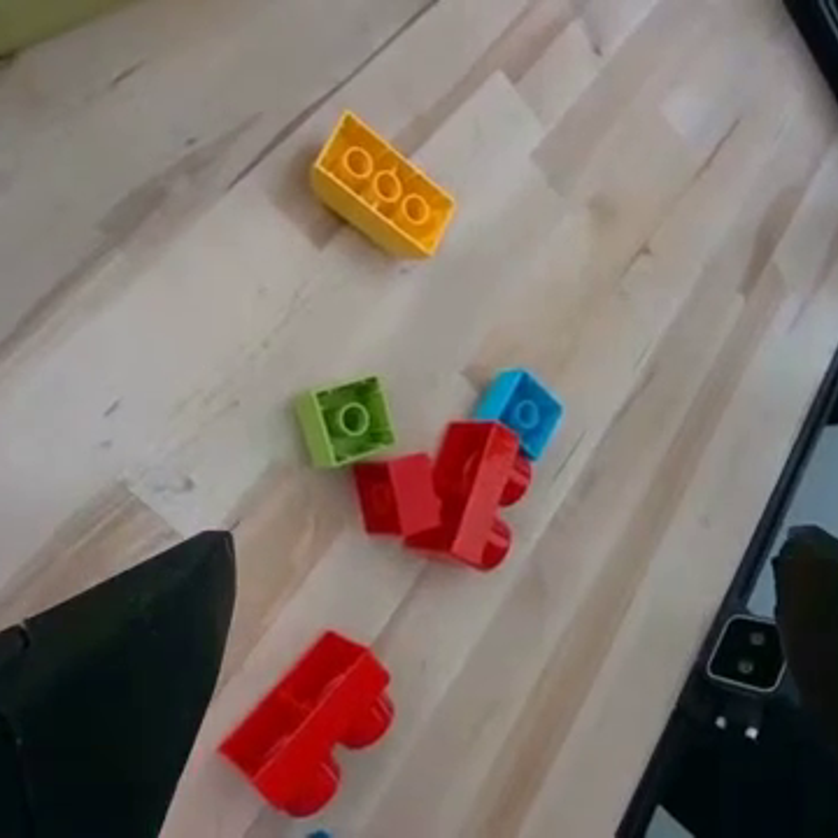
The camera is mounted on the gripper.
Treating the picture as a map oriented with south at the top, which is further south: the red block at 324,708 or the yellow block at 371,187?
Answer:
The yellow block.
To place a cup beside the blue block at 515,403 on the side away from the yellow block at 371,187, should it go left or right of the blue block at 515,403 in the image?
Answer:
Right.
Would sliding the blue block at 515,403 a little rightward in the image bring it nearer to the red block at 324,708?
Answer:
No.
